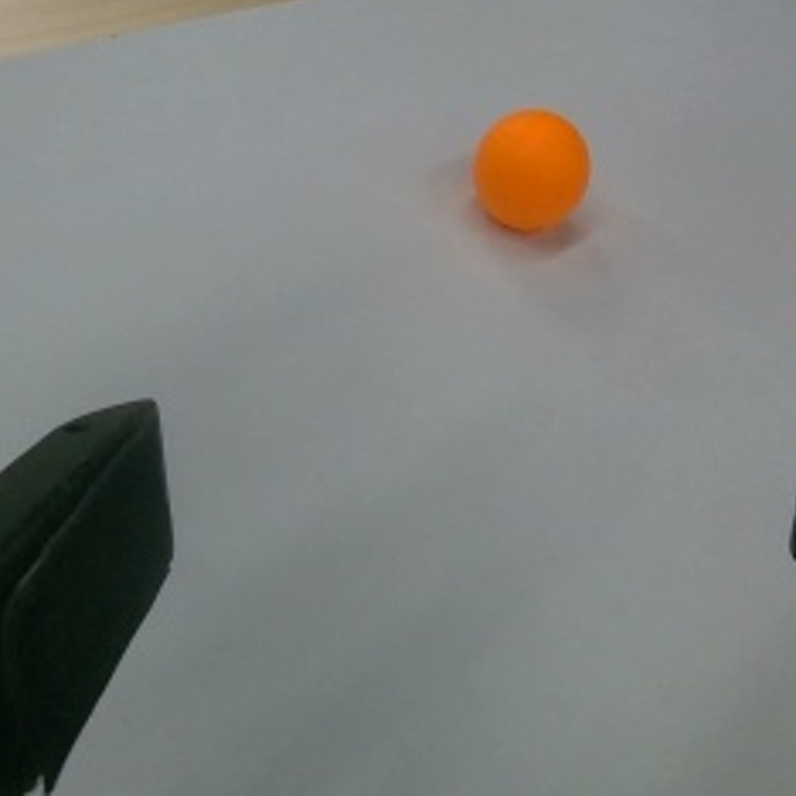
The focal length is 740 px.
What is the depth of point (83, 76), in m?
0.286
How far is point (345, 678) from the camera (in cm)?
16.2
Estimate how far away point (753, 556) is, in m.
0.194
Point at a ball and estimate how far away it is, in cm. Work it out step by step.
Location: (528, 171)
Edge pixels: (532, 110), (532, 236)
Size in the image = 236 − 110 = 126 px
Real size ≈ 4.1 cm
Distance = focal length × real size / size in the image = 740 × 4.1 / 126 = 24.1 cm
